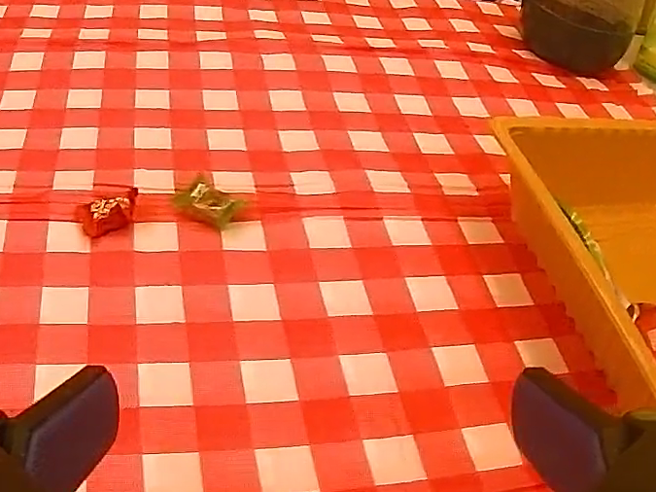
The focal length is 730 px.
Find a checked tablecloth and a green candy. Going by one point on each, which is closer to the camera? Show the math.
Checked tablecloth: at (43, 287), depth ≈ 39.5 cm
Green candy: at (206, 203), depth ≈ 45.4 cm
Comparison: 39.5 < 45.4
Closer: checked tablecloth
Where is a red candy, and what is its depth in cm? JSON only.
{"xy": [106, 211], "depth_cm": 43.2}
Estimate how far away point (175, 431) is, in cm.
33.9
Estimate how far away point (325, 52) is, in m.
0.653
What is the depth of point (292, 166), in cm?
51.6
